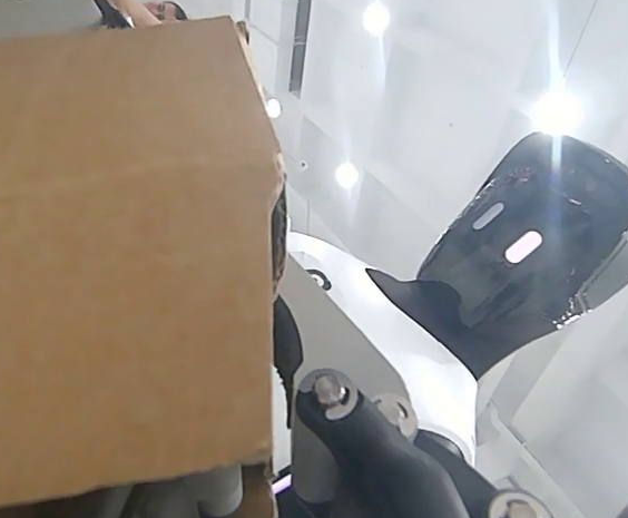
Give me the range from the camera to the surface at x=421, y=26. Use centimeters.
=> 484 cm
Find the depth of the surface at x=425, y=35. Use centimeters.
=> 481 cm
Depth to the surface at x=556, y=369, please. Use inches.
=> 183 in
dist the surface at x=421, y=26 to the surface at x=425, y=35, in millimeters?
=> 105 mm
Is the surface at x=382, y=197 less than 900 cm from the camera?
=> Yes
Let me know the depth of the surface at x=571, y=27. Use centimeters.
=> 411 cm
